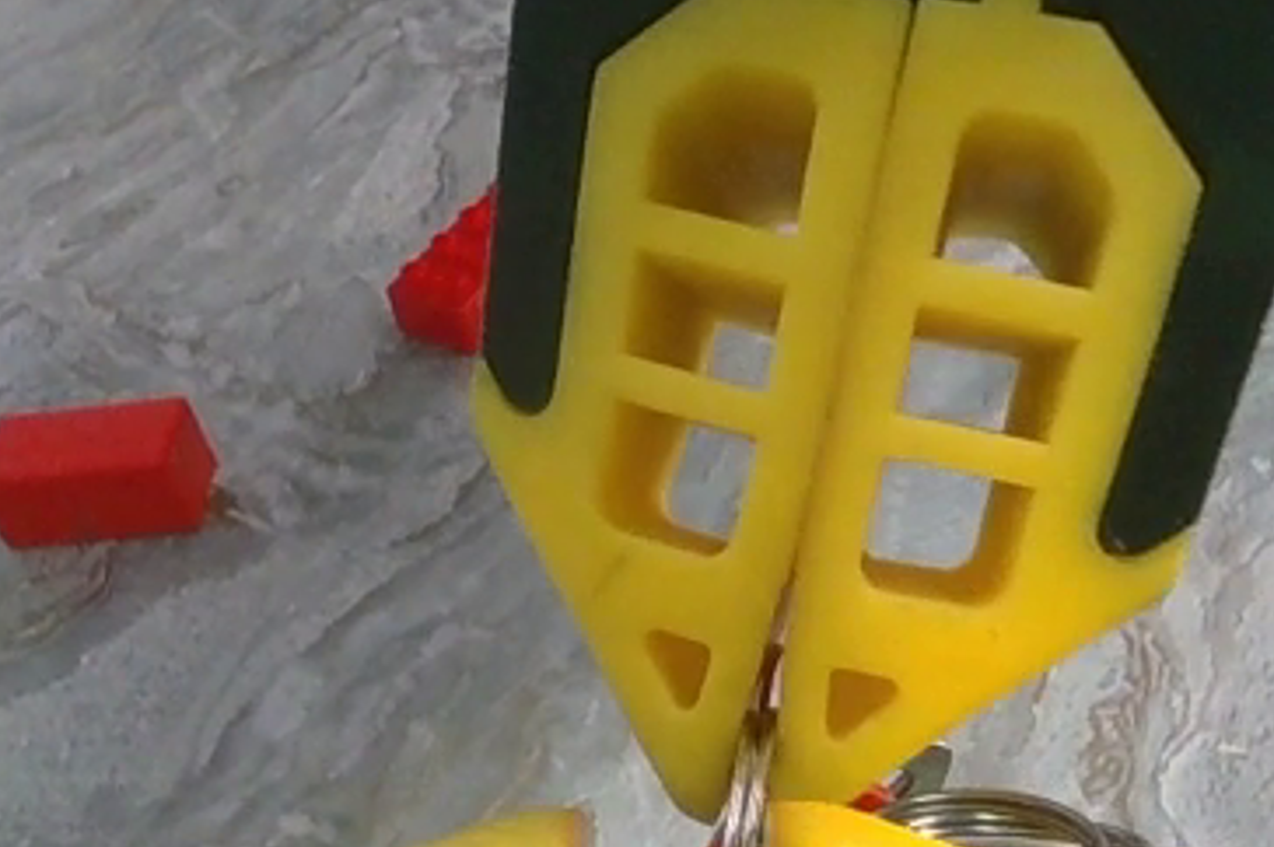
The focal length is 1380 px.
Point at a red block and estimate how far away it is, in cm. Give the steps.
Pixel: (96, 470)
Opposite edges: (86, 406), (99, 539)
Span in pixels = sqrt((99 - 86)^2 + (539 - 406)^2) = 134 px
True span ≈ 3.9 cm
Distance = focal length * true span / span in pixels = 1380 * 3.9 / 134 = 40.2 cm
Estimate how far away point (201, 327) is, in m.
0.48
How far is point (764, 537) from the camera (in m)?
0.10
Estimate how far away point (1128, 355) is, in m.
0.09
